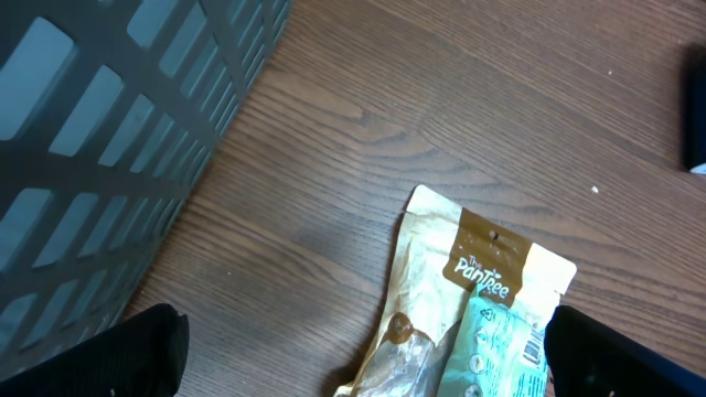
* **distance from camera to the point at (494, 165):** 31.0 centimeters.
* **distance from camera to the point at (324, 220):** 29.0 centimeters.
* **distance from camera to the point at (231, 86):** 22.4 centimeters.
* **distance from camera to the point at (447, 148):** 30.6 centimeters.
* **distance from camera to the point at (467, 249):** 28.4 centimeters.
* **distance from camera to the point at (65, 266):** 14.6 centimeters.
